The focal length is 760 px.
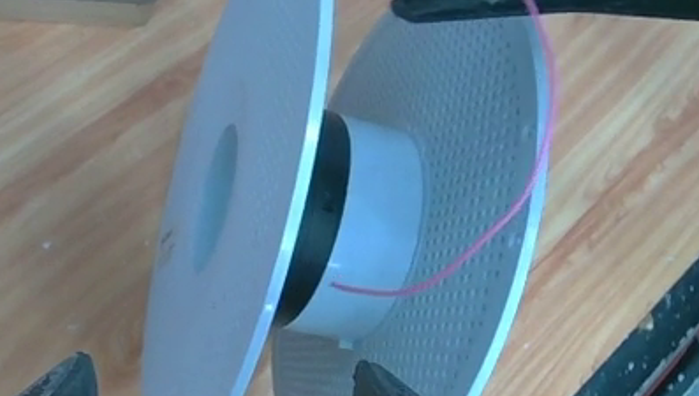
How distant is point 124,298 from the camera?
1.131ft

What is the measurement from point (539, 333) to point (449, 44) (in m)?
0.240

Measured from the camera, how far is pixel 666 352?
0.478 meters

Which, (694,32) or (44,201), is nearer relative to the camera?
(44,201)

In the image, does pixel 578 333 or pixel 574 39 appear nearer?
pixel 578 333

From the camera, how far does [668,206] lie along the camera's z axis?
504mm

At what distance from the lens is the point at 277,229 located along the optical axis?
0.181 meters

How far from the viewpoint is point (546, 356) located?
436 millimetres

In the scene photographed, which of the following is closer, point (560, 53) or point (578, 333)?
point (578, 333)

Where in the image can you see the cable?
[506,220]

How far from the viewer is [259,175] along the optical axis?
19.9cm

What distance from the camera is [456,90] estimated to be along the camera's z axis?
0.768 ft

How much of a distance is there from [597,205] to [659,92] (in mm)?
97

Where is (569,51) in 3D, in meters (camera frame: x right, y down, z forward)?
(0.131, -0.087, 0.504)

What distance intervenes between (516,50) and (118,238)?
0.211 meters

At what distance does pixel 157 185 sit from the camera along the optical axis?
0.367 metres

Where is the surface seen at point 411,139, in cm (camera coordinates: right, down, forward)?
(1.7, -1.7, 24.1)
